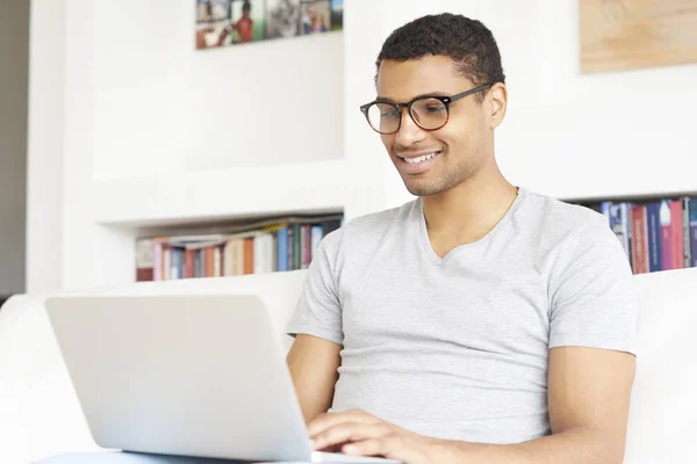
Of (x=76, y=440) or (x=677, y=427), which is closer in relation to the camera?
(x=677, y=427)

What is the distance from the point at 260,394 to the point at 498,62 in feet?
2.88

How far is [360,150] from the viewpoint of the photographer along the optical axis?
2.57m

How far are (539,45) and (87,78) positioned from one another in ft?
4.64

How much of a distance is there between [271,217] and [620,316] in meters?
1.61

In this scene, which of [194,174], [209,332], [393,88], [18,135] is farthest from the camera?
[18,135]

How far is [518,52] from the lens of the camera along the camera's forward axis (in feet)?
8.46

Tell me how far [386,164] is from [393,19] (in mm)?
404

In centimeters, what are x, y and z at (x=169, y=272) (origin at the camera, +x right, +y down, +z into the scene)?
(-57, 13, 300)

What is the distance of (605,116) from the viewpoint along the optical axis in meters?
2.37

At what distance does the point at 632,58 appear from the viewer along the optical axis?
248cm

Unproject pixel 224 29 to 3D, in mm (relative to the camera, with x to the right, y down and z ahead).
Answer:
(-410, -671, 3117)

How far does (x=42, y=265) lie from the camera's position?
3.23 metres

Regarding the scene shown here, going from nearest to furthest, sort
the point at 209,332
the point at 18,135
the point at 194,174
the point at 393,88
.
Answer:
the point at 209,332 < the point at 393,88 < the point at 194,174 < the point at 18,135

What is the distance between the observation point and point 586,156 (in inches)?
93.7

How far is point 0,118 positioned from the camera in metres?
3.88

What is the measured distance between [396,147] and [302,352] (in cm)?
40

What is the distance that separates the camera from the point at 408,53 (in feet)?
5.29

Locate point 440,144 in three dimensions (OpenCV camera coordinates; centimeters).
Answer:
(16, -15, 161)

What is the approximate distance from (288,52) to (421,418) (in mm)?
1823

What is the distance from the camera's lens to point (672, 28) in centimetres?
245

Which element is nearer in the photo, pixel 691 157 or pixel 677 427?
pixel 677 427

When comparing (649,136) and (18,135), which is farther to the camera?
(18,135)
